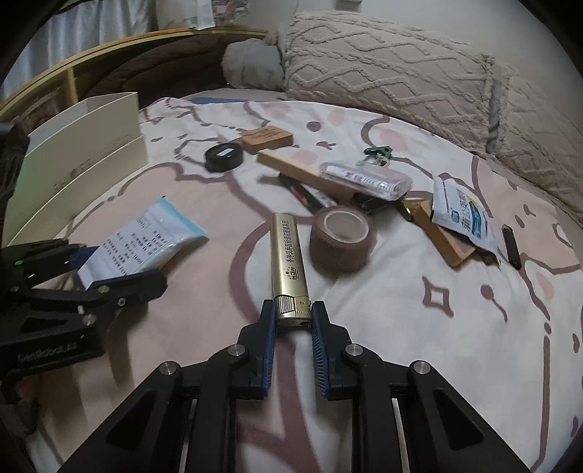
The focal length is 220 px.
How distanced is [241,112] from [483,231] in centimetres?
43.8

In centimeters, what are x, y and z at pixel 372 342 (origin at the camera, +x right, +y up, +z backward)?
(4.1, -4.8, -10.6)

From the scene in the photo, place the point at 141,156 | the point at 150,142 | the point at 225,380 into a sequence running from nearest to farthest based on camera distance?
the point at 225,380
the point at 141,156
the point at 150,142

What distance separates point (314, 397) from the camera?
0.088m

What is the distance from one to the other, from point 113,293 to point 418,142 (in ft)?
1.259

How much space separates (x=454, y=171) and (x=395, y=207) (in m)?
0.166

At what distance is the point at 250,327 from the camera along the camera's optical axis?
0.307 feet

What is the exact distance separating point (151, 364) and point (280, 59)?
2.926ft

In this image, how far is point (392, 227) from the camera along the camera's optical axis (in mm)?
173

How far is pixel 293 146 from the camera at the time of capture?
10.97 inches

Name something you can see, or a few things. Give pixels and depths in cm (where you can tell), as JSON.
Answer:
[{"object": "gold lighter", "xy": [286, 251], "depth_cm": 13.8}, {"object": "black round tin", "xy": [223, 156], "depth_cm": 23.2}, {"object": "brown tape roll", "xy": [343, 240], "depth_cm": 12.8}, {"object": "wooden coaster", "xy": [268, 138], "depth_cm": 27.1}, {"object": "open cream box", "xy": [84, 153]}]

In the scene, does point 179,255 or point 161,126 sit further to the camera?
point 161,126

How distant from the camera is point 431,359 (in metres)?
0.097

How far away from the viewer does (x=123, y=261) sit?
0.121 m

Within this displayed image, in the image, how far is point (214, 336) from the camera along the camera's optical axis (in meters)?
0.108

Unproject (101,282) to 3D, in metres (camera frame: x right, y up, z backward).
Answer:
(-0.105, -0.017, -0.089)

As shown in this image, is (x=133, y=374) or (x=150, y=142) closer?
(x=133, y=374)

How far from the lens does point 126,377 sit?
0.276ft
